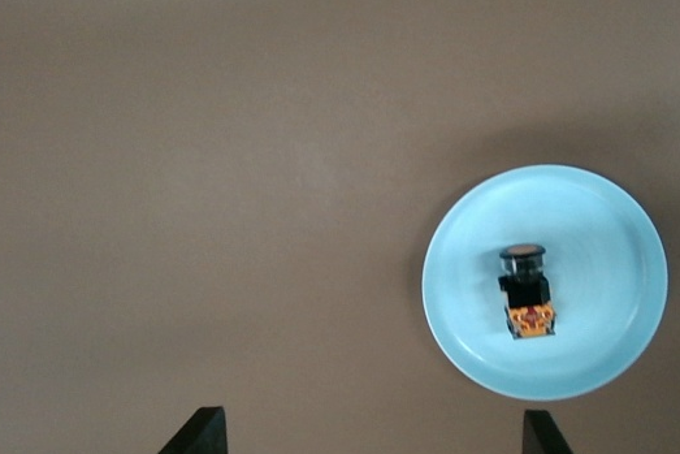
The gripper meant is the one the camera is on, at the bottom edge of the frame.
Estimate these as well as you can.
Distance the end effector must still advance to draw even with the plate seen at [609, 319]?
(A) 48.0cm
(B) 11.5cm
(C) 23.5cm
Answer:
C
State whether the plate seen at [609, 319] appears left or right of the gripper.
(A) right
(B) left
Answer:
A
